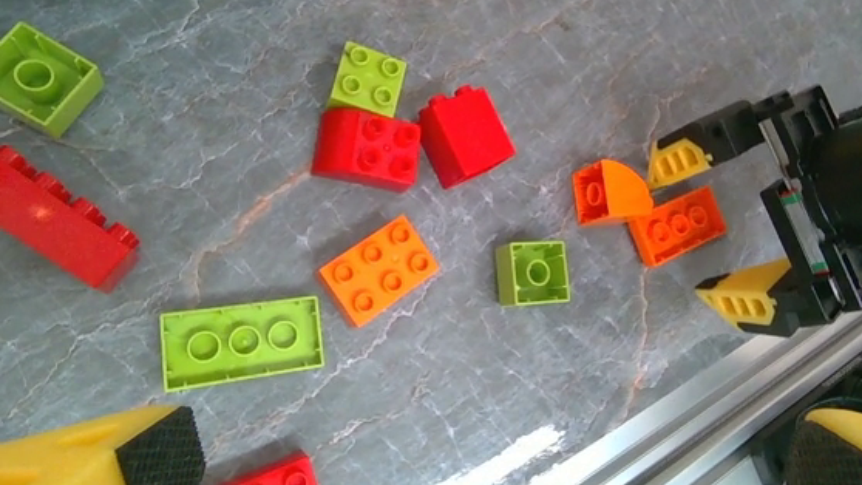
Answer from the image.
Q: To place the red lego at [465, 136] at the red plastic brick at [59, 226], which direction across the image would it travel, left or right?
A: Left.
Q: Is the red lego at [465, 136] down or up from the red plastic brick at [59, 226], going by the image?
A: Up.
